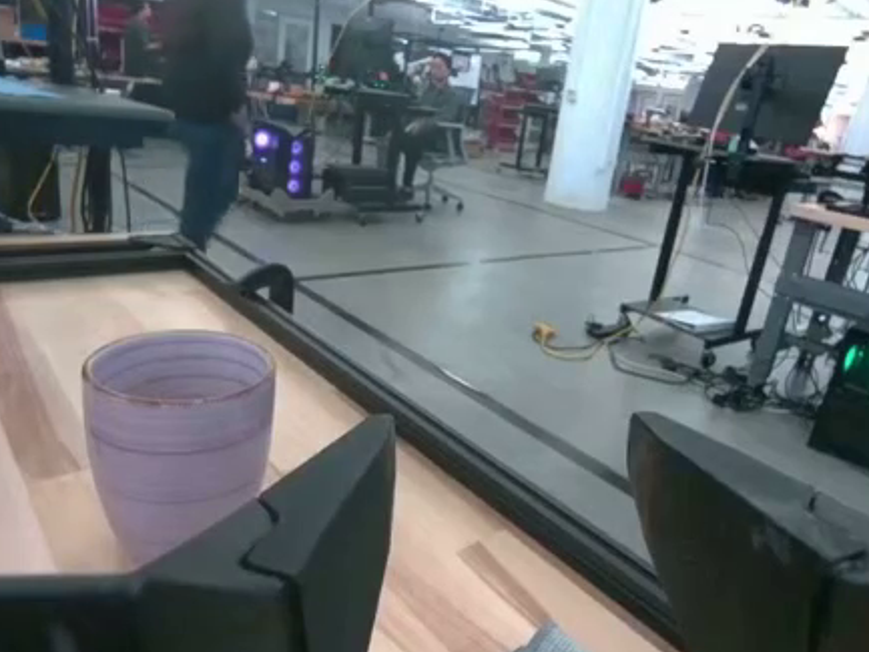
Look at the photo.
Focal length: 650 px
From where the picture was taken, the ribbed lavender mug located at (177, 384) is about 346 mm away.
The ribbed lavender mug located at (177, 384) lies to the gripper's left.
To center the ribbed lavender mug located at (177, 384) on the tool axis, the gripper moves 156 mm to the left and 95 mm down.
